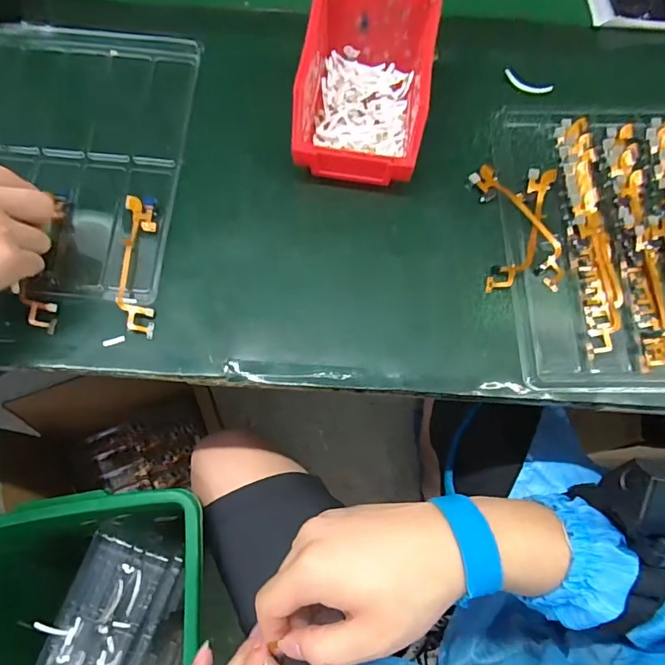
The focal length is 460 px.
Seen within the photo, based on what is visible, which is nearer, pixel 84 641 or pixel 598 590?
pixel 598 590

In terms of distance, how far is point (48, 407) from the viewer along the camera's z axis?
84.9 cm

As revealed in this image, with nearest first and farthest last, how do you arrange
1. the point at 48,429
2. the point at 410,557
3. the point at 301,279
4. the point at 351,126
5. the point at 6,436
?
the point at 410,557
the point at 301,279
the point at 351,126
the point at 6,436
the point at 48,429

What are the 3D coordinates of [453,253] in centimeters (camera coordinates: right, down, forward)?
(10.5, -6.5, 42.7)

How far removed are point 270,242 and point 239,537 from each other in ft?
1.030

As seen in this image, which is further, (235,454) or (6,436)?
(6,436)

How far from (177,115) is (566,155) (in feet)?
1.204

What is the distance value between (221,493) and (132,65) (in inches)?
17.60

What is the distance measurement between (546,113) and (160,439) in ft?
2.738

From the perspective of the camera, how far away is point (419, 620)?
212 mm

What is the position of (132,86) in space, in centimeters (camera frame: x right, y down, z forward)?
(-20.1, -23.7, 49.5)

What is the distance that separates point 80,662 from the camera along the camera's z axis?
430mm

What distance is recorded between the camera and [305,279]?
40.5 cm

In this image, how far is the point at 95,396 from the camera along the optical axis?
0.905 metres

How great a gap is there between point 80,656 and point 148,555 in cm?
12.3

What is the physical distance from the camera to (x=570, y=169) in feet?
1.511

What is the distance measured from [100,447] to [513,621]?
86.2 cm

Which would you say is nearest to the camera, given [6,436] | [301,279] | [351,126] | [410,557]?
[410,557]

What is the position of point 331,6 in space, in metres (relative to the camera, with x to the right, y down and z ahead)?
(-0.004, -0.279, 0.458)

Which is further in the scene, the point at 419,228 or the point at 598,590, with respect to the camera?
the point at 419,228

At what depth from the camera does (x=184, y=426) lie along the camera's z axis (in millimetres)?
933

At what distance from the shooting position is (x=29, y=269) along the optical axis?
1.200ft

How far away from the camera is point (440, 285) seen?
41.6cm
